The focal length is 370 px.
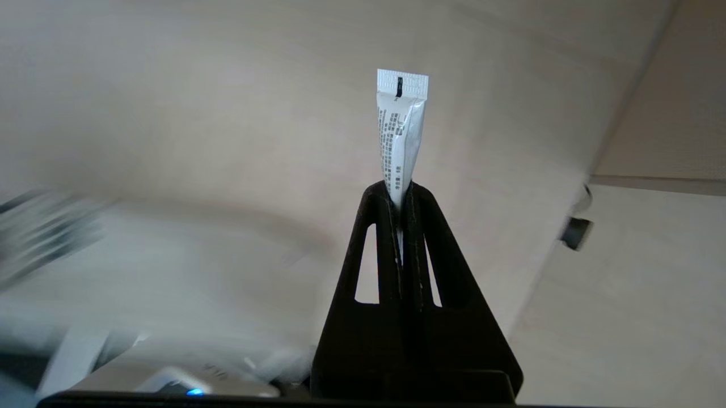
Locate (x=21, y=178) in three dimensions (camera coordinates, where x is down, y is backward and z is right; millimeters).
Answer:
(-22, -303, -288)

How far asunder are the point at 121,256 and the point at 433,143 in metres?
0.257

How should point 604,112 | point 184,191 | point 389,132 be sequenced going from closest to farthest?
point 389,132 → point 604,112 → point 184,191

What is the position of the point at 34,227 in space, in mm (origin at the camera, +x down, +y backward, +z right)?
(20, -305, -279)

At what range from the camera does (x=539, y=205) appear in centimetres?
24.2

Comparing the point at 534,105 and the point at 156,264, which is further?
the point at 156,264

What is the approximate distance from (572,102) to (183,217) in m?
0.285

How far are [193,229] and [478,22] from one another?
248 millimetres

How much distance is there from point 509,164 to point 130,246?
290 mm

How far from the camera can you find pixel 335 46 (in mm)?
250

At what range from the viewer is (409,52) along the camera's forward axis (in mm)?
243

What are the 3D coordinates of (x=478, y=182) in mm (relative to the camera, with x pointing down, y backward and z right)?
(-15, -246, 78)

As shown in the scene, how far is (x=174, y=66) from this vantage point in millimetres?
270

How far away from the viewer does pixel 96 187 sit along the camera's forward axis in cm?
28.8

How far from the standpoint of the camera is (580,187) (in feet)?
0.778

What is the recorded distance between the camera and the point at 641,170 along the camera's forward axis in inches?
7.63

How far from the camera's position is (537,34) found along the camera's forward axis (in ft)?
0.754

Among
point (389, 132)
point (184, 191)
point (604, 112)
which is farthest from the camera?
point (184, 191)

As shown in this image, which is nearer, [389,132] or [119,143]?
[389,132]

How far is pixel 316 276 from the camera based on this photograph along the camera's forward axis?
261 millimetres

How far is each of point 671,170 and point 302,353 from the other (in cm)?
25.7

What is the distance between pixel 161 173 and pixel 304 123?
0.119 meters
